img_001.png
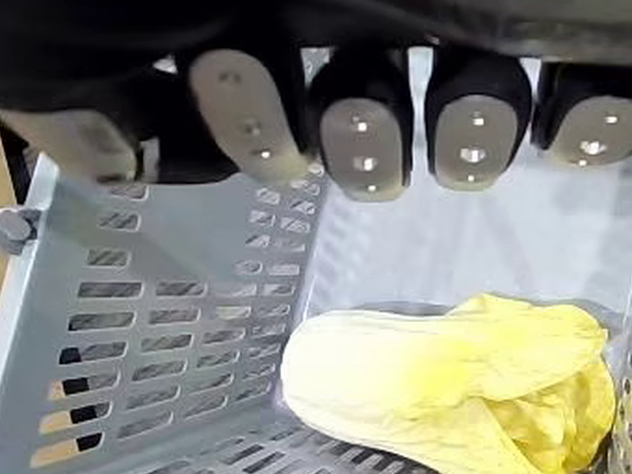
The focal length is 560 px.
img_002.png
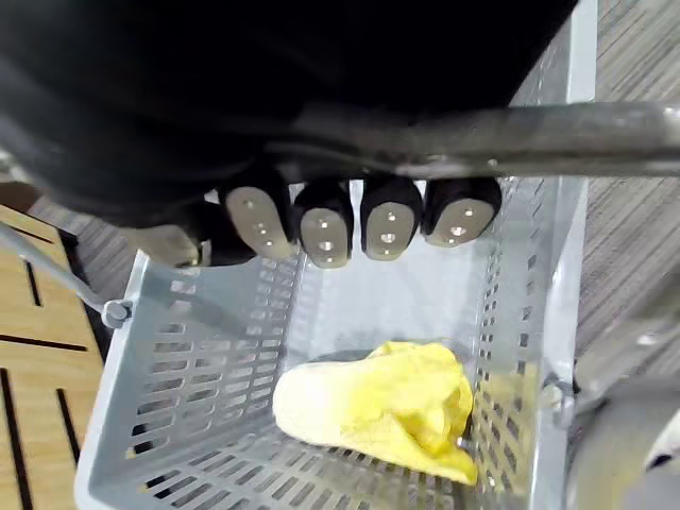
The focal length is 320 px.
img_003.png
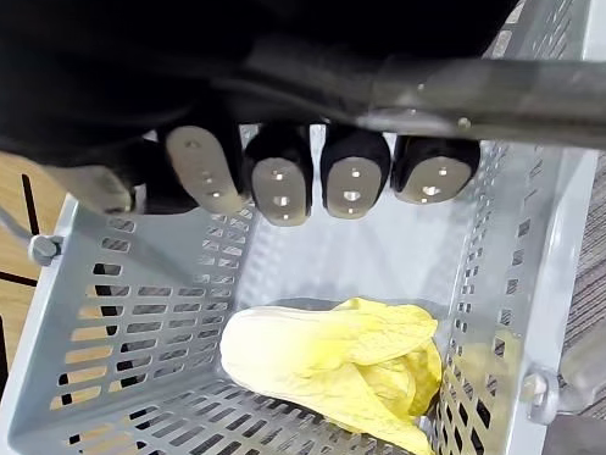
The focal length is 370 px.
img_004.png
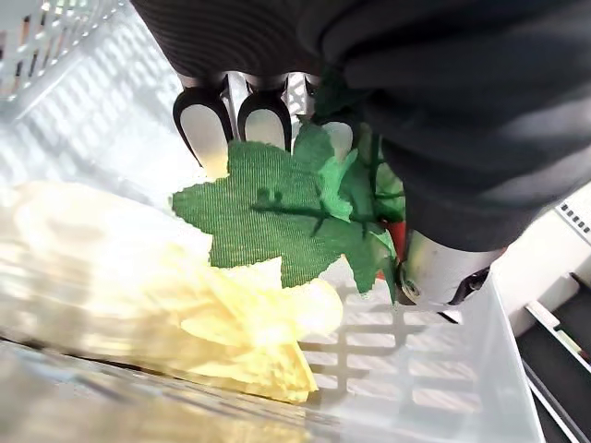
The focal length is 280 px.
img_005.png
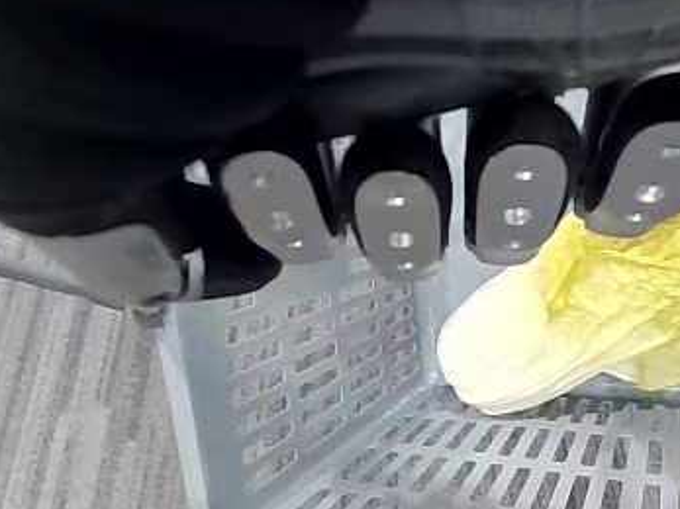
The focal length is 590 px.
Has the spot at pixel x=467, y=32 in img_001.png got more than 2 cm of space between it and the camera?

yep

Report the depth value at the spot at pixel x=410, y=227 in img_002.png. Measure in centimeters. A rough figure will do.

8

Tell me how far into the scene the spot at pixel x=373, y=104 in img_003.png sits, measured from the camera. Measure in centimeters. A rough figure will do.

6

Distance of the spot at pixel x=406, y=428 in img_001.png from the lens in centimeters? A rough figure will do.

27

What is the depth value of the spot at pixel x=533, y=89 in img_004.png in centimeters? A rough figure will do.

4

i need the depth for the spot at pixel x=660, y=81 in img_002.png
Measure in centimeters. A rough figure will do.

52

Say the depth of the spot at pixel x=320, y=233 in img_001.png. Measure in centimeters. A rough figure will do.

35

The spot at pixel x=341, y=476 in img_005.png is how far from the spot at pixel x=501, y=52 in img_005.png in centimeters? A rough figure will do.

27

